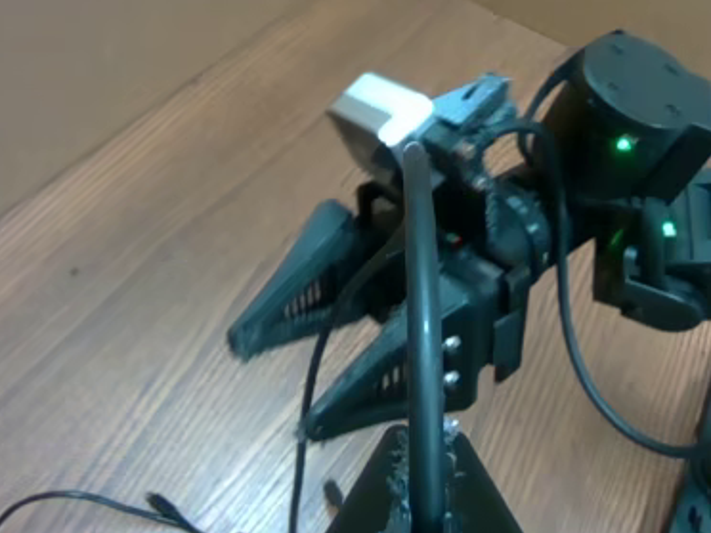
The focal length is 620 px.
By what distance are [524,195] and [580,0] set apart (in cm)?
75.8

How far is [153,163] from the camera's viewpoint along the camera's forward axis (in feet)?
2.543

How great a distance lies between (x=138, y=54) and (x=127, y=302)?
0.984 feet

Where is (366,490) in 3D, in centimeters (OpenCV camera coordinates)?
(0.2, 2.6, 7.3)

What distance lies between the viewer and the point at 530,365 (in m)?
0.655

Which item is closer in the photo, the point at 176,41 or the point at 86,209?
the point at 86,209

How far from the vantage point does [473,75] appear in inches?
35.86

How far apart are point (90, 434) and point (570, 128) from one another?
0.514 meters

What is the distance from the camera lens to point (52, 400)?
0.612 metres

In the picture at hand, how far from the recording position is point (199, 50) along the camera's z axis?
840 millimetres

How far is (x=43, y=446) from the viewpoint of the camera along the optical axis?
0.589 metres

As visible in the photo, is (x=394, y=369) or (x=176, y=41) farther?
(x=176, y=41)

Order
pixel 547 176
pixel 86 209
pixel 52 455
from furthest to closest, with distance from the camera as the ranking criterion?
pixel 86 209
pixel 52 455
pixel 547 176

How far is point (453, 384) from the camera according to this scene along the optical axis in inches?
10.25

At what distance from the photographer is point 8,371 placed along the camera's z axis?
24.62 inches

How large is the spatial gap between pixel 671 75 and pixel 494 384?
43.6 centimetres

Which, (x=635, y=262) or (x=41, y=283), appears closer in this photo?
(x=635, y=262)

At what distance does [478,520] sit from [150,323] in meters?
0.633

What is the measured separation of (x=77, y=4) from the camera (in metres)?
0.655

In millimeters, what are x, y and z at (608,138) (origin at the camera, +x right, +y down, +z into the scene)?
(108, -55, 251)

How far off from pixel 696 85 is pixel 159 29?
0.667 metres

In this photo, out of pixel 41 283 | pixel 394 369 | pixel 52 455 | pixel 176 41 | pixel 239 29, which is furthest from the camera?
pixel 239 29

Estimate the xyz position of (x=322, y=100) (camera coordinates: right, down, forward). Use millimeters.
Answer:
(-43, -229, 855)
